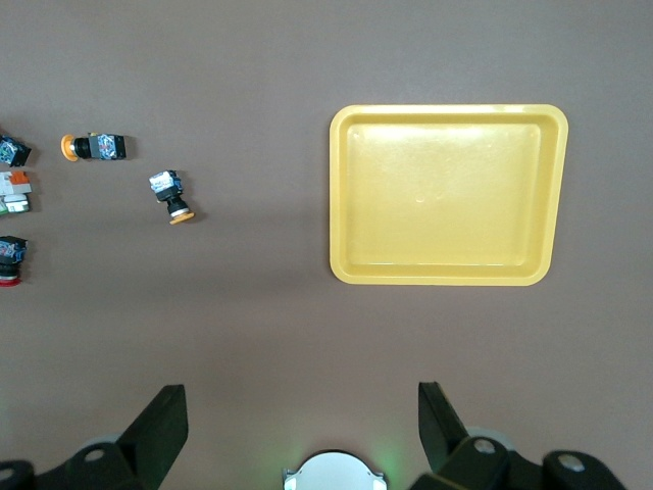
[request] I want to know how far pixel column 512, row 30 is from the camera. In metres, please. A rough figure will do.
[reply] 0.54
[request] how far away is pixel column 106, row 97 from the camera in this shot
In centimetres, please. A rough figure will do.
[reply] 59
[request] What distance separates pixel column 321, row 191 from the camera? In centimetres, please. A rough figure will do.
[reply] 61
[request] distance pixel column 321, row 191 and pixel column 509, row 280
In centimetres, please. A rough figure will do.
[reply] 32
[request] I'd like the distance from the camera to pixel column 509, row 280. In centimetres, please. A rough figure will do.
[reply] 60
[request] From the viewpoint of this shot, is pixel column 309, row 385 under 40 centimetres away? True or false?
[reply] false
